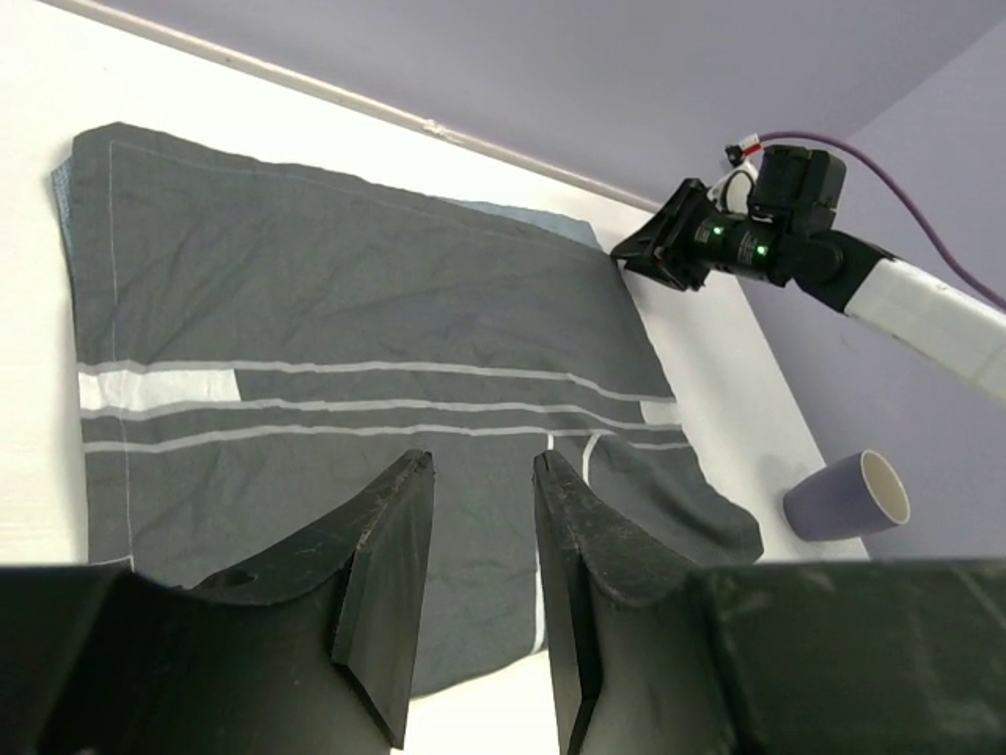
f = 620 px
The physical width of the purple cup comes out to 3.0 inches.
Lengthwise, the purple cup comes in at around 4.9 inches.
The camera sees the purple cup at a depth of 25.0 inches.
